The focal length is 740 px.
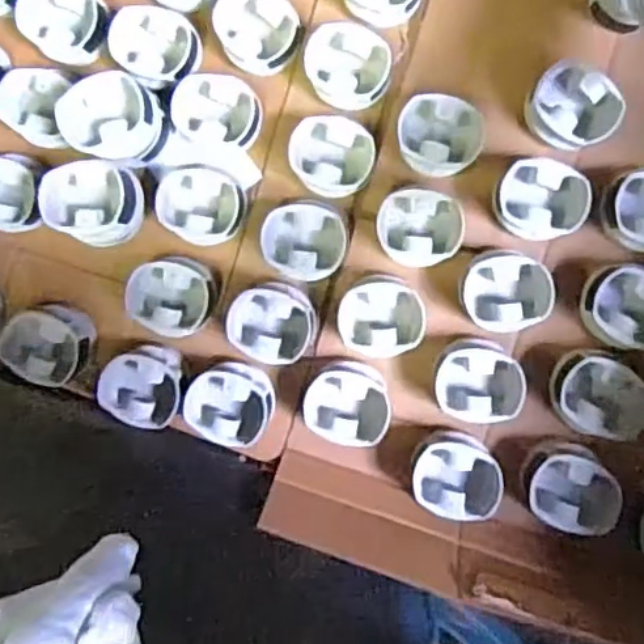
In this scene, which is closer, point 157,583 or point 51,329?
point 157,583

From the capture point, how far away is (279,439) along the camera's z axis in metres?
0.72

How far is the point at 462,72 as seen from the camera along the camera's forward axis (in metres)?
0.68

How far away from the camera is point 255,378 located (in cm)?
70.5

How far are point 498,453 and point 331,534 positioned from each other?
6.76 inches

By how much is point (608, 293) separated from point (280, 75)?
36.5 cm

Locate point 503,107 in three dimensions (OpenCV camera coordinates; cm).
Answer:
(16.8, -19.9, 67.3)

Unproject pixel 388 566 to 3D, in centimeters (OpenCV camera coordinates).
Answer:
(5.4, 19.9, 64.9)

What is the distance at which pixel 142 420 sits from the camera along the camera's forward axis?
696mm

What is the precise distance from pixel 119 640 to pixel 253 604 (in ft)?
1.28

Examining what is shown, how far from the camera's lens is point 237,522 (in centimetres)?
67.1

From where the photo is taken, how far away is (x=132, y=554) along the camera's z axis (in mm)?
307

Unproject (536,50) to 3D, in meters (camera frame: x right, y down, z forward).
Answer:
(0.198, -0.251, 0.665)

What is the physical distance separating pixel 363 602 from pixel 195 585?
5.59 inches

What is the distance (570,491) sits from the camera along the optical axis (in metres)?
0.68

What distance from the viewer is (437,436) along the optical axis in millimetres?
702

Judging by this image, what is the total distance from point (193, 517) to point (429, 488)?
0.692ft

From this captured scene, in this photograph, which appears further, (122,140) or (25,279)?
(25,279)

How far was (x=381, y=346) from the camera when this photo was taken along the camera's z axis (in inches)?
26.83

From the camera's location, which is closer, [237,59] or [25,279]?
[237,59]

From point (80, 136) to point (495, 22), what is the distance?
392mm
